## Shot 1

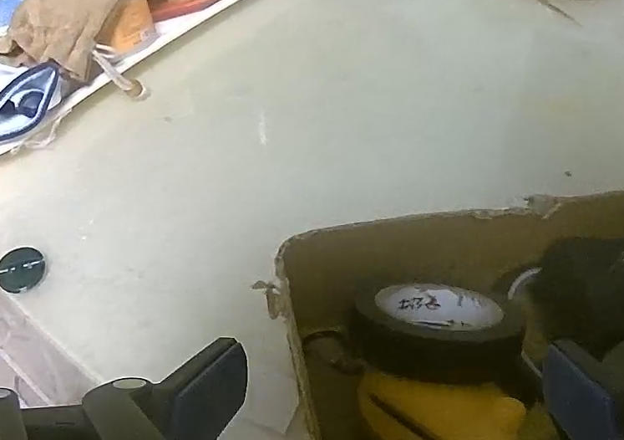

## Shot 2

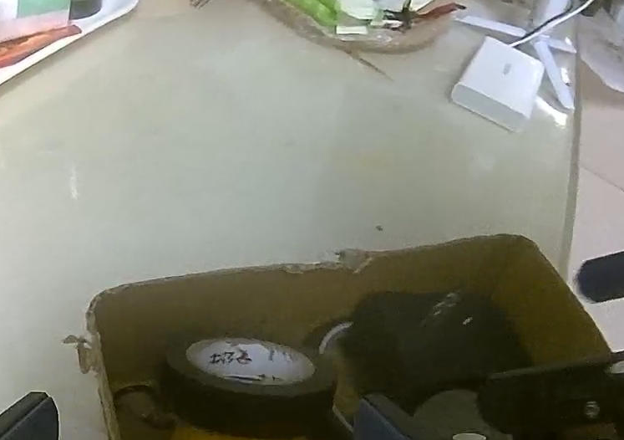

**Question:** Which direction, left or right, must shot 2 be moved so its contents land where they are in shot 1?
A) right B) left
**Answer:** A)

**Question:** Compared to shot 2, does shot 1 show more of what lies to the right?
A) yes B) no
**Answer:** B)

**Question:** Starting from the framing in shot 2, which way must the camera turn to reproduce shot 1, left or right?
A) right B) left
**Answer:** B)

